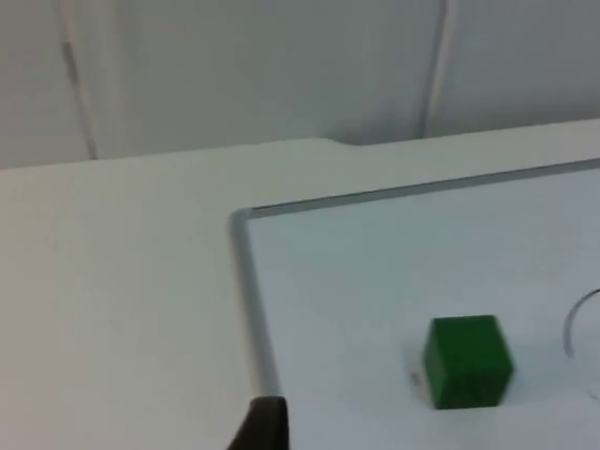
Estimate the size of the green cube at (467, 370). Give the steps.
Real span: about 6.9 cm
Edge pixels: (465, 316), (470, 408)
Span in the image = sqrt((470 - 465)^2 + (408 - 316)^2) = 92 px
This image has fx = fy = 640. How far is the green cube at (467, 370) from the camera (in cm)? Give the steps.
Distance = focal length * real span / span in the image = 640 * 6.9 / 92 = 48.0 cm
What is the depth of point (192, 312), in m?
0.561
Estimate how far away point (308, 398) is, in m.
0.495
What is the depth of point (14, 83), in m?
0.645
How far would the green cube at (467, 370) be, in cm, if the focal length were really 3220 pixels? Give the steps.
Distance = focal length * real span / span in the image = 3220 * 6.9 / 92 = 241.5 cm
